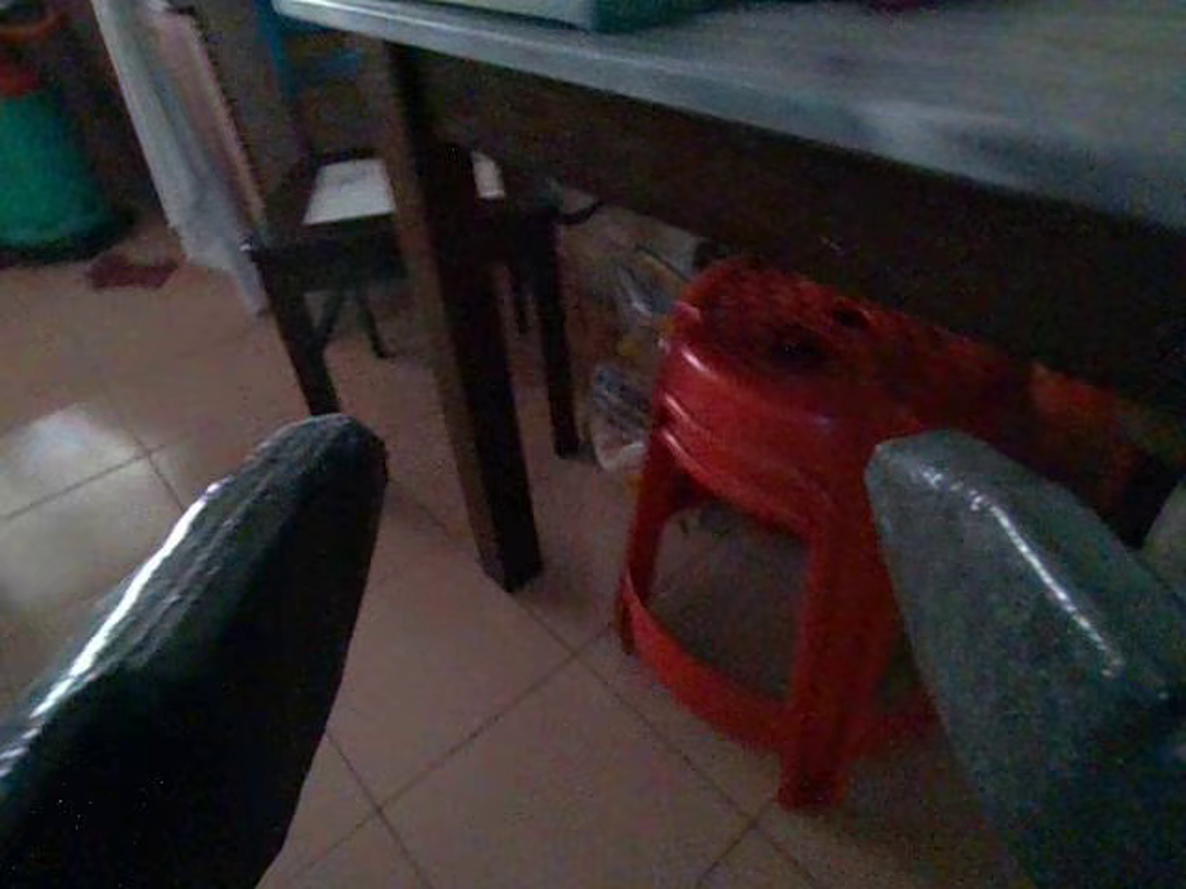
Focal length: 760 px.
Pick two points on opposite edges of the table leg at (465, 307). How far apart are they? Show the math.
True span ≈ 7.3 cm
Edges: (422, 318), (494, 301)
Span in pixels = sqrt((494 - 422)^2 + (318 - 301)^2) = 74 px
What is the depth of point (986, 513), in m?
0.075
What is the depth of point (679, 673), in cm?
77.6
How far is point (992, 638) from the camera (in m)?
0.073
